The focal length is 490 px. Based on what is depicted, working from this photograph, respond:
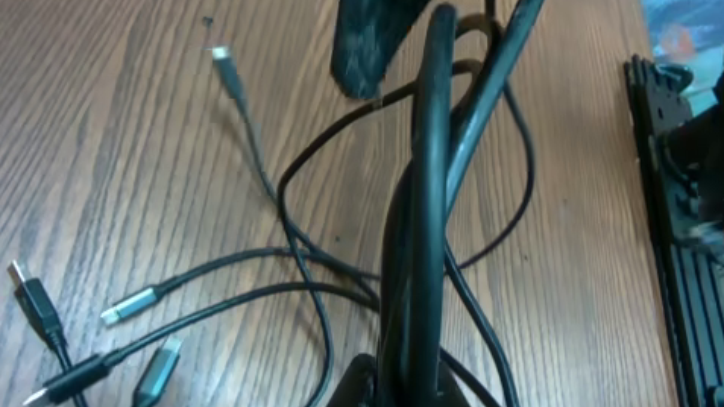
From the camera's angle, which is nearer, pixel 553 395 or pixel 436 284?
pixel 436 284

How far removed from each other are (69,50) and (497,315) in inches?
13.87

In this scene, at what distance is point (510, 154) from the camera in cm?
44.4

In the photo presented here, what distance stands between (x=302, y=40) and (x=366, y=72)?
0.324 m

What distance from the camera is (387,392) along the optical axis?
80 mm

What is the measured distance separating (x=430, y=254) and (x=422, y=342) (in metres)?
0.014

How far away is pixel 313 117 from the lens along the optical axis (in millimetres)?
389

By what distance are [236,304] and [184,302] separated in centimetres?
2.9

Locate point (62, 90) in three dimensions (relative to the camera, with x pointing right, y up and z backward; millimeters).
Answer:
(-191, 73, -334)

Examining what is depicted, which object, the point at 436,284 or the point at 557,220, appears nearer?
the point at 436,284

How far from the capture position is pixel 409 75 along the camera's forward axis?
0.442 m

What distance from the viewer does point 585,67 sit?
1.788 feet

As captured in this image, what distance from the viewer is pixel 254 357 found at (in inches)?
11.84

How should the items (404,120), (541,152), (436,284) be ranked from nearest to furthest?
(436,284)
(404,120)
(541,152)

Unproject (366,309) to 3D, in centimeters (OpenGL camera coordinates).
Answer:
(0.4, -7.1, -33.5)

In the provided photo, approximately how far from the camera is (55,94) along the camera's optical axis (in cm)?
33.1

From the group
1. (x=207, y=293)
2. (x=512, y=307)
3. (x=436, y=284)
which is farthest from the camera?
(x=512, y=307)

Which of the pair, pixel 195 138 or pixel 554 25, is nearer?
pixel 195 138

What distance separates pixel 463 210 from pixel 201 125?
208 millimetres

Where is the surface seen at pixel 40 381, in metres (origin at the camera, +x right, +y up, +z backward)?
(-0.162, -0.090, -0.264)

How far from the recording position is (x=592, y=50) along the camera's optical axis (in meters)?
0.564

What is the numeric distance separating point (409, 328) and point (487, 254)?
0.324m

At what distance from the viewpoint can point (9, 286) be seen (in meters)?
0.279
